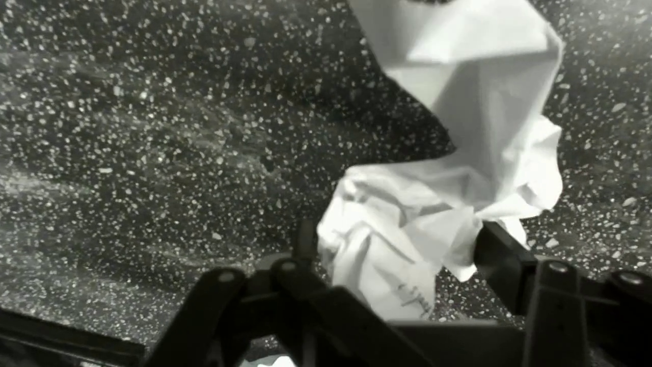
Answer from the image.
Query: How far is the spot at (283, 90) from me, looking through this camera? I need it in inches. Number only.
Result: 6.3
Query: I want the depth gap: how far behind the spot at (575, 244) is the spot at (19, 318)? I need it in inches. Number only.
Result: 2.3
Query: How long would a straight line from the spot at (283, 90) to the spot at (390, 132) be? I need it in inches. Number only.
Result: 2.0
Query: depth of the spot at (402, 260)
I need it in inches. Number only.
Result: 5.8
